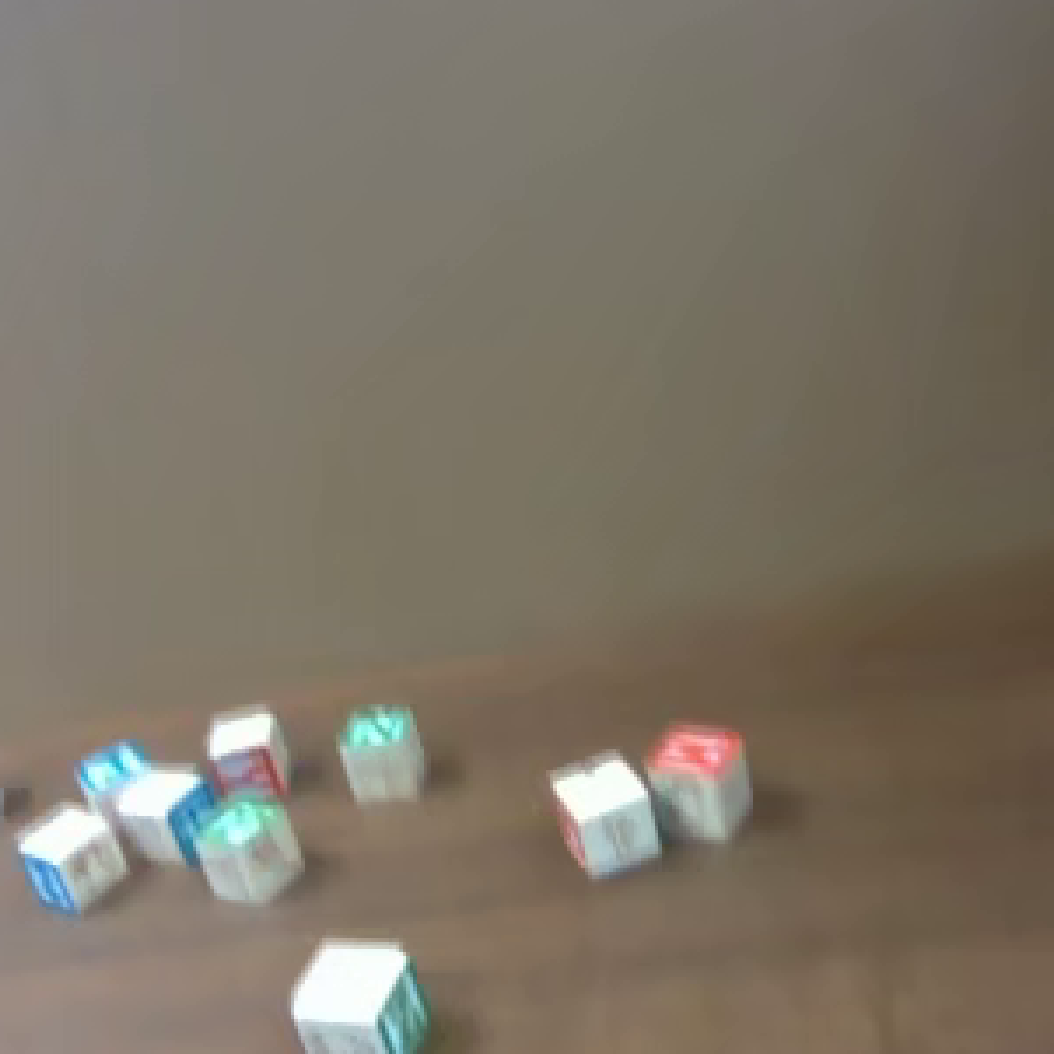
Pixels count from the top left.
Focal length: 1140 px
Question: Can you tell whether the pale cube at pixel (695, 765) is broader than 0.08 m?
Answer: no

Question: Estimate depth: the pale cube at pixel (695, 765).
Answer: 0.436 m

